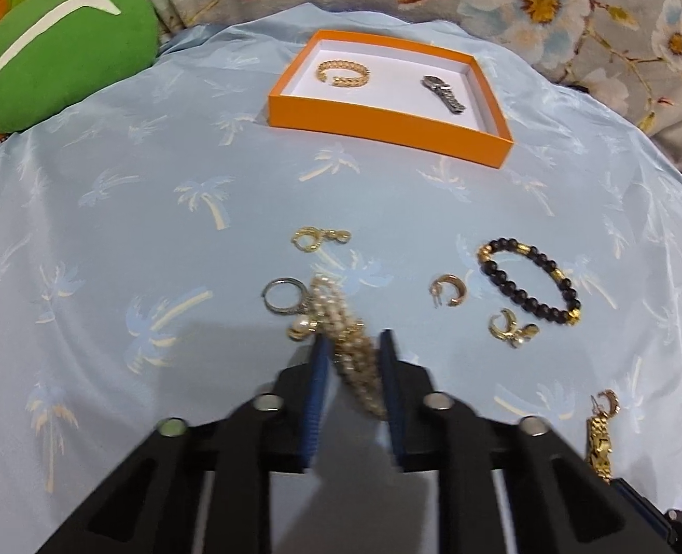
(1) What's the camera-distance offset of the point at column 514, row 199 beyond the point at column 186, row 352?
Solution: The depth offset of the point at column 514, row 199 relative to the point at column 186, row 352 is 9.5 cm.
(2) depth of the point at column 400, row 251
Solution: The scene depth at the point at column 400, row 251 is 17.4 cm.
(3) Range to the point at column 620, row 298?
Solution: By my estimate, the point at column 620, row 298 is 17.1 cm from the camera.
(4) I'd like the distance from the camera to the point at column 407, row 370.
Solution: The distance between the lens and the point at column 407, row 370 is 9.7 cm.
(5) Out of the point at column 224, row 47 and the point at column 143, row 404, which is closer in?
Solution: Comparing how far the point at column 224, row 47 and the point at column 143, row 404 are from the camera, the nearer is the point at column 143, row 404.
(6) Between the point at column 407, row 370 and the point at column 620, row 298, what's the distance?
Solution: Measured point to point, the point at column 407, row 370 and the point at column 620, row 298 are 20.2 cm apart.
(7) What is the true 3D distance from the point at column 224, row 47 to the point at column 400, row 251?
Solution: A straight line from the point at column 224, row 47 to the point at column 400, row 251 would be 39.0 cm long.
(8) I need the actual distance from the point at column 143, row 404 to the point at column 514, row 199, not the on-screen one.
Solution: The actual distance between the point at column 143, row 404 and the point at column 514, row 199 is close to 27.2 cm.
